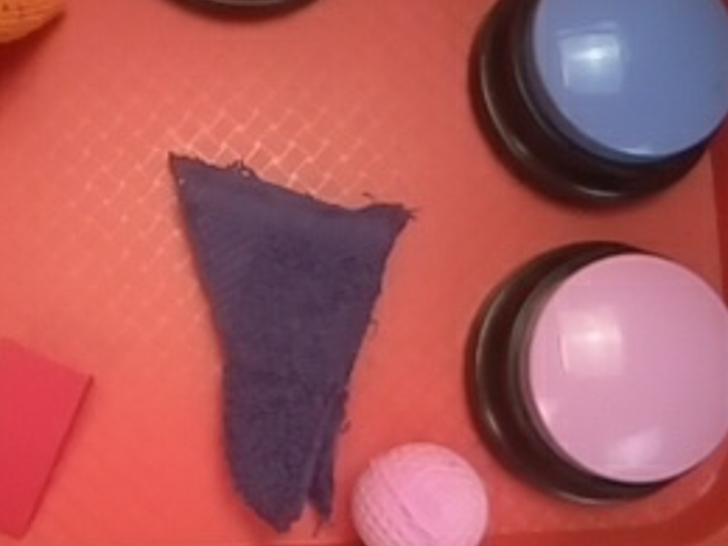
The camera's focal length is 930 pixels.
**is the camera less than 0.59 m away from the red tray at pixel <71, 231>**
yes

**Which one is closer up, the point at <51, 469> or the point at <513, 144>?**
the point at <51, 469>

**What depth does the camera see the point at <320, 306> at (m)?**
roughly 0.300 m

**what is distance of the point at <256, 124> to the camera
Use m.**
roughly 0.325 m

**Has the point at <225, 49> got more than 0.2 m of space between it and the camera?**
yes

